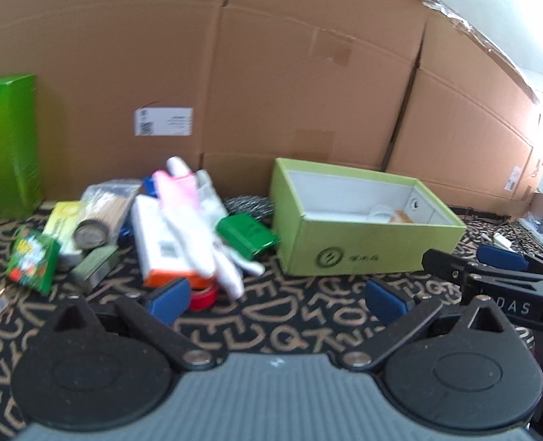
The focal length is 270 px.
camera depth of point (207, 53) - 30.9 cm
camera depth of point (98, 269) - 24.9 cm
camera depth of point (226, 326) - 25.4 cm
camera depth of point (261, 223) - 40.7 cm
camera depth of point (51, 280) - 22.3 cm
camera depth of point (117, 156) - 35.4 cm
